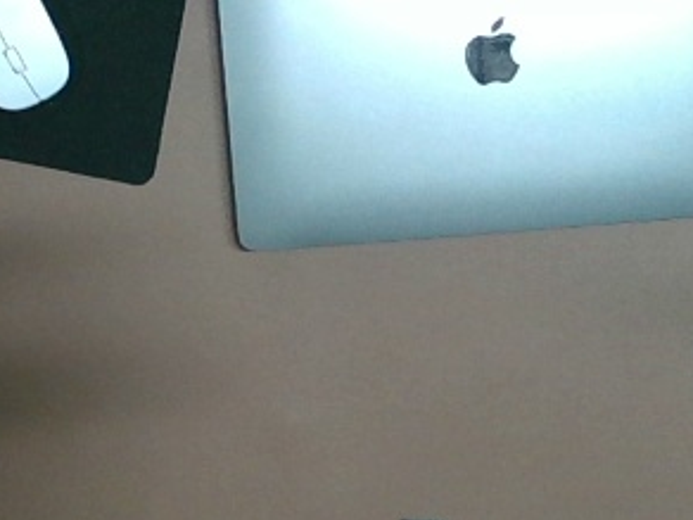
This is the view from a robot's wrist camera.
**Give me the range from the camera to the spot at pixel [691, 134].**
Estimated at 56.4 centimeters.

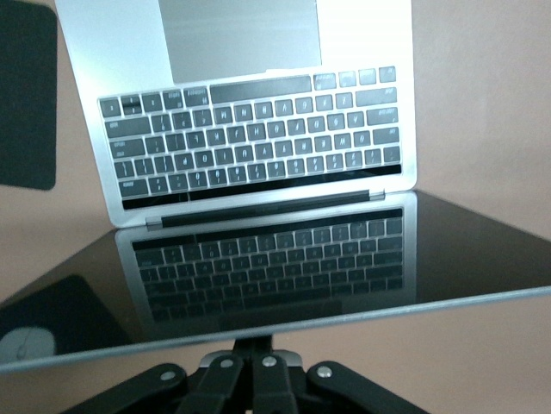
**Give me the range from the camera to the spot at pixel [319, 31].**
Estimated at 29.6 centimeters.

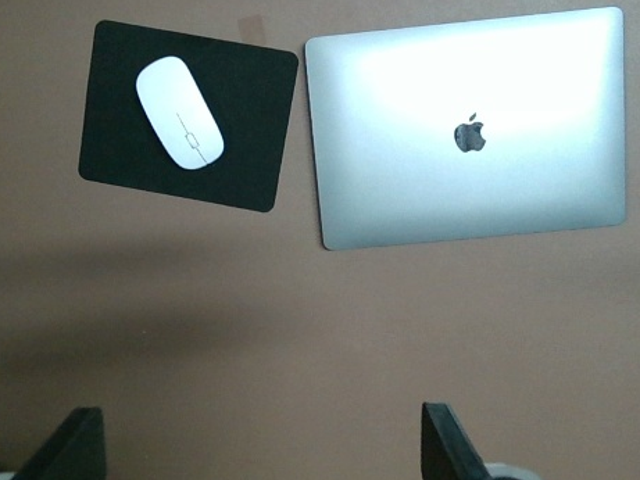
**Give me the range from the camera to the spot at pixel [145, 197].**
Estimated at 54.7 centimeters.

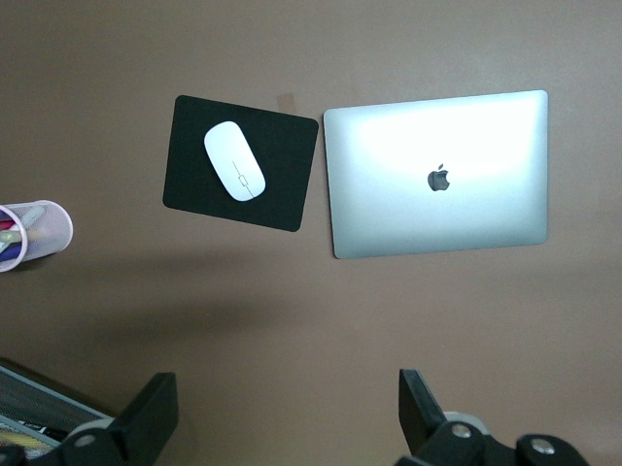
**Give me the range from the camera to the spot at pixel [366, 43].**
Estimated at 50.5 centimeters.

